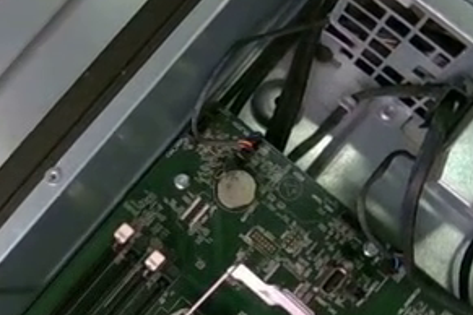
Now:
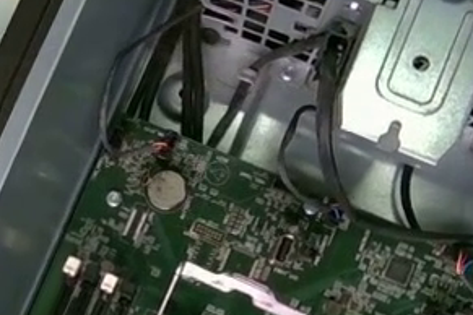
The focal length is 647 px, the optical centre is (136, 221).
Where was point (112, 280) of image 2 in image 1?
[159, 258]
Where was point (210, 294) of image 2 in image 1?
[249, 302]
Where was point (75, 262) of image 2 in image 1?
[128, 230]
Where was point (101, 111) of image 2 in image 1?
[201, 93]
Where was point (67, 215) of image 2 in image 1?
[132, 183]
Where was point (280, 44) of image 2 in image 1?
[391, 83]
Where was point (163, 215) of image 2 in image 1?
[225, 211]
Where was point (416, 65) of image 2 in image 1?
out of view
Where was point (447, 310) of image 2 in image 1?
out of view
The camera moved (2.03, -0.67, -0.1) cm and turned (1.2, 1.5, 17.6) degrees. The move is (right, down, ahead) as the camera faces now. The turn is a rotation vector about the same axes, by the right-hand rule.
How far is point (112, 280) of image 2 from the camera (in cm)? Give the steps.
Match in image 1: (159, 258)
Lens distortion: small
With the camera's turn undone = (159, 258) rotated by (-1.2, -1.5, -17.6) degrees = (155, 265)
Shift in x = 155 - 112 = 43 px
Pixels from centre = 155 - 136 = 19 px
Depth = (focal length * move right - pixels from centre * move ahead) / shift = (647 * 2.03 - 19 * (-0.1)) / 43 = (1313.41 - (-1.9)) / 43 = 1315.31 / 43 = 30.6 cm
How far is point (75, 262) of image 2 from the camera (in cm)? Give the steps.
Match in image 1: (128, 230)
Lens distortion: small
With the camera's turn undone = (128, 230) rotated by (-1.2, -1.5, -17.6) degrees = (116, 248)
Shift in x = 116 - 75 = 41 px
Pixels from centre = 116 - 136 = -20 px
Depth = (focal length * move right - pixels from centre * move ahead) / shift = (647 * 2.03 - (-20) * (-0.1)) / 41 = (1313.41 - 2) / 41 = 1311.41 / 41 = 32.0 cm
